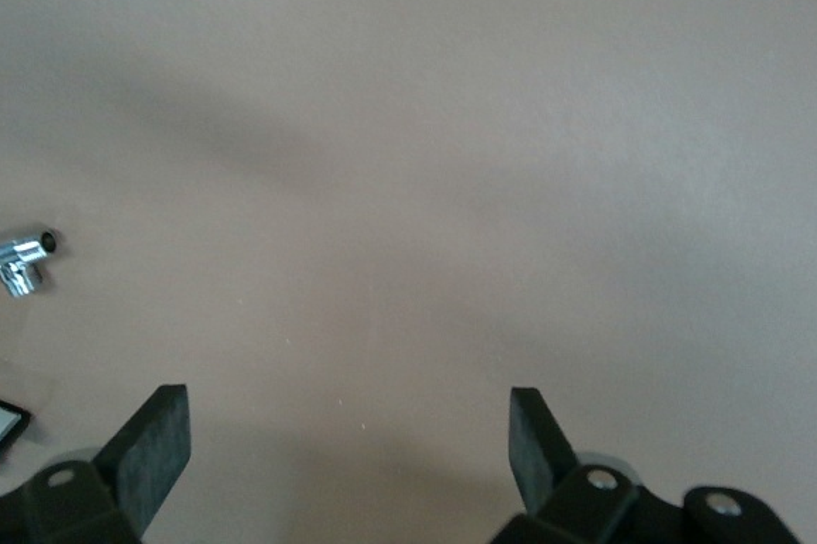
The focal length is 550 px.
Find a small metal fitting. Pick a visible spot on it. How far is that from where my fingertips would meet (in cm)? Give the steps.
Where the fingertips would meet: at (348, 417), depth ≈ 16.4 cm
Small metal fitting: at (9, 260), depth ≈ 34.3 cm
Forward = object depth - fingertip depth = 34.3 - 16.4 = 17.9 cm
Right of the fingertips ≈ -22.6 cm
Down from the fingertips ≈ -3.1 cm
Distance = sqrt(forward^2 + right^2 + down^2) = sqrt(17.9^2 + (-22.6)^2 + (-3.1)^2) = 29.0 cm
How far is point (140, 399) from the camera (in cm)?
39.1
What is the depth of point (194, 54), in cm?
32.7
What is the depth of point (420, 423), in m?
0.40
